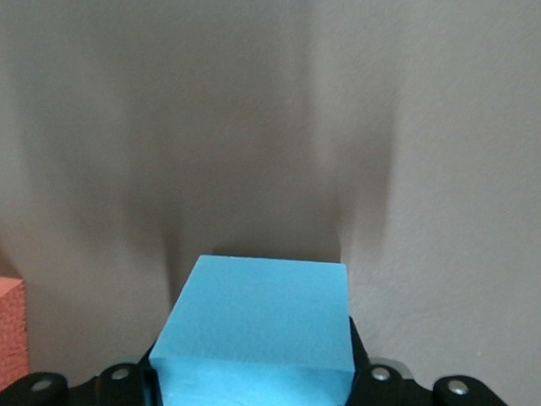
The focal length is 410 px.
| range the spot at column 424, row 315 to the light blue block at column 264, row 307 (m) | 0.08 |
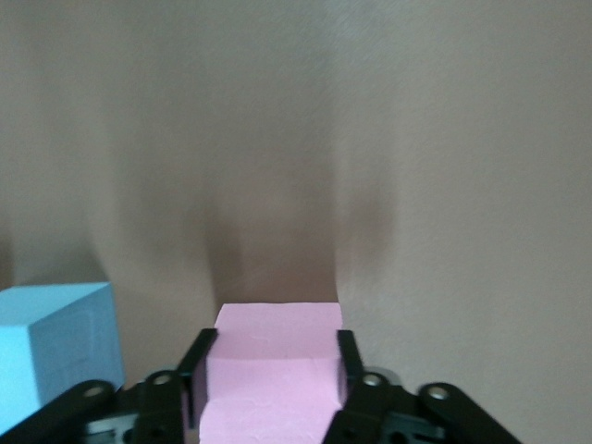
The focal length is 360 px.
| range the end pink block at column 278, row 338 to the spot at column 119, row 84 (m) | 0.15 |
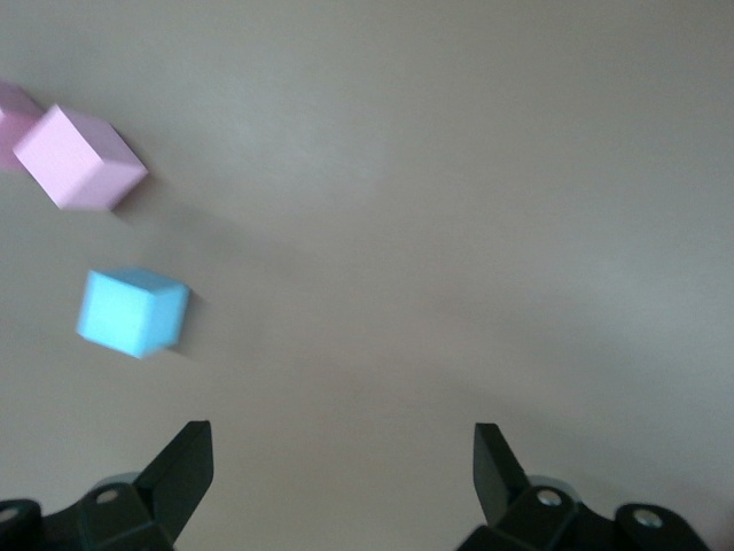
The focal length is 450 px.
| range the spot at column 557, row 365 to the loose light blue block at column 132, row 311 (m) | 0.39 |
